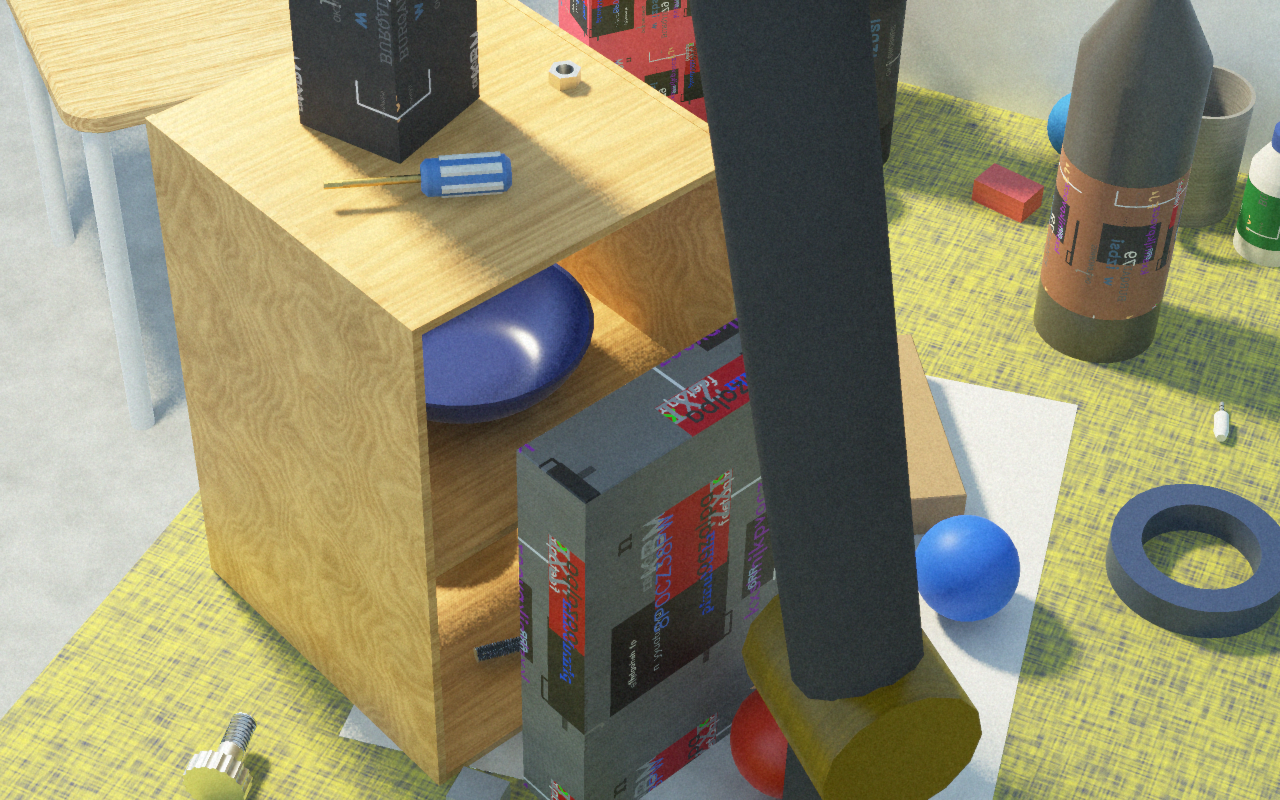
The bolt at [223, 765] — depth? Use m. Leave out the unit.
1.35
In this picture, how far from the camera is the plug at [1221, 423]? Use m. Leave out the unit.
1.62
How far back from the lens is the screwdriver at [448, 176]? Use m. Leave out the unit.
1.22
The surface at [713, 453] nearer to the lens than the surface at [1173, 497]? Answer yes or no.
yes
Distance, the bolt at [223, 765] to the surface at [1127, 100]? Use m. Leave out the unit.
0.71
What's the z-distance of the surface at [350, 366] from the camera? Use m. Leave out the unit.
1.22
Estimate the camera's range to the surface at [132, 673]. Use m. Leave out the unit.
1.45
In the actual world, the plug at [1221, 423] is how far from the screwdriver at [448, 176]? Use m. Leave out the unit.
0.65
